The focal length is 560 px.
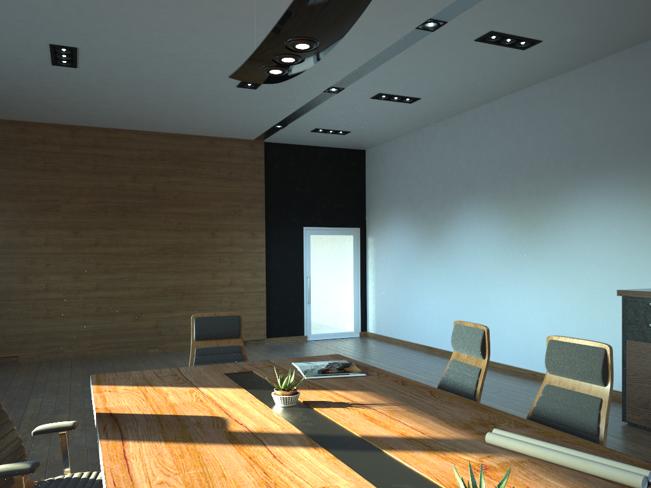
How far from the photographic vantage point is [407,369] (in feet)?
25.7

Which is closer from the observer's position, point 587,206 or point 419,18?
point 419,18

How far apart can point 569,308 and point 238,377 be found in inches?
181

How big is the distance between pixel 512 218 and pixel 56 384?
6237 mm

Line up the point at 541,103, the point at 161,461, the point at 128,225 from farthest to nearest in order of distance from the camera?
the point at 128,225 → the point at 541,103 → the point at 161,461

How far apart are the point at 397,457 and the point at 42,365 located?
25.6 feet

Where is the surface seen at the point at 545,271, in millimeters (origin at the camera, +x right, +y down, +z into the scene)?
(2715, 20, 6962)

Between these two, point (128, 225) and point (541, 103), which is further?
point (128, 225)

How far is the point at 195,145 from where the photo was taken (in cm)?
972

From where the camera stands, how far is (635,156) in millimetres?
5820

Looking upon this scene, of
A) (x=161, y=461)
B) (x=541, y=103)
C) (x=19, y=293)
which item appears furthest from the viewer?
(x=19, y=293)

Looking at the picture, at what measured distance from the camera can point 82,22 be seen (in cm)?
513

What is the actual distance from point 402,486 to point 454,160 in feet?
24.2

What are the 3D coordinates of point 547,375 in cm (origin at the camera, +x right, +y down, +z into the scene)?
(119, 56, 302)

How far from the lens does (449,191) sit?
28.5 ft

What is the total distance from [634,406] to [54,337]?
8007mm

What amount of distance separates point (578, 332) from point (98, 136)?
301 inches

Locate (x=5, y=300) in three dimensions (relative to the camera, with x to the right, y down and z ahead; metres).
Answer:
(-4.88, 0.46, 8.58)

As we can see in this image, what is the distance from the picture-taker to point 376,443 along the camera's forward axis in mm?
2246

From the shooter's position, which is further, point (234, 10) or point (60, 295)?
point (60, 295)

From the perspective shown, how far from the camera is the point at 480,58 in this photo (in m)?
6.13

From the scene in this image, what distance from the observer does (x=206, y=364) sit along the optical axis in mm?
4315

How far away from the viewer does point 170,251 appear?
9.58m
